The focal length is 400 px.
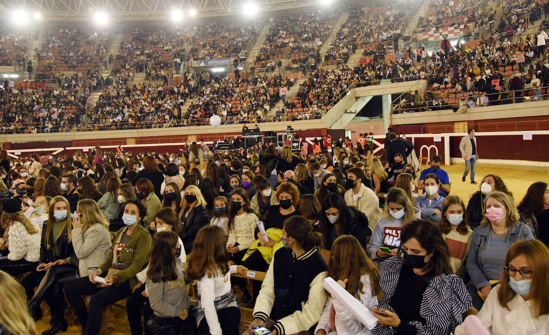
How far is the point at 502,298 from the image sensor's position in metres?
2.85

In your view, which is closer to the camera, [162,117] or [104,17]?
[162,117]

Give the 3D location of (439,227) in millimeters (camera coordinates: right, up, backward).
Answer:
(1883, -685, -4610)

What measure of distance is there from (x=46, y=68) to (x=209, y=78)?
16564 mm

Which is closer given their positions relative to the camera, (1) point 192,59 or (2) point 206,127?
(2) point 206,127

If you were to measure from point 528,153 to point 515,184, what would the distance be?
345 centimetres

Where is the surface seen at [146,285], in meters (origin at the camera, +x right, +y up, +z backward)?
(-1.38, -1.27, -4.25)

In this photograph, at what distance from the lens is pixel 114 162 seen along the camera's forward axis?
13514mm

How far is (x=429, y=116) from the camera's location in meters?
21.4

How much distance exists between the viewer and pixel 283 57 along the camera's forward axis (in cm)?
3628

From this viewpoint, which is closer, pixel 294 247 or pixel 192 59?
pixel 294 247

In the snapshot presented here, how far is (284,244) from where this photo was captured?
14.6ft

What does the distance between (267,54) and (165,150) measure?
1438cm

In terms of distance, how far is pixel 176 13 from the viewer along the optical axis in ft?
131

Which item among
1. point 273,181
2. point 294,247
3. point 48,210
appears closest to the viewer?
point 294,247

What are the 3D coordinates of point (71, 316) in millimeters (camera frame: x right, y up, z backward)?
(-2945, -2166, -5721)

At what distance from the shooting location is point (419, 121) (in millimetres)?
22142

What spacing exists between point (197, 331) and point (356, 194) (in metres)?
3.27

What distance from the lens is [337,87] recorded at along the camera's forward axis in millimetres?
28542

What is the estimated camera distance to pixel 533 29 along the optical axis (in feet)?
76.7

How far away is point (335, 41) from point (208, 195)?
30747 mm

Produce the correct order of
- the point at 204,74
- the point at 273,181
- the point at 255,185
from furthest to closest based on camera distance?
the point at 204,74 > the point at 273,181 > the point at 255,185

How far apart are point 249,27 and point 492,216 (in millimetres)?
41064
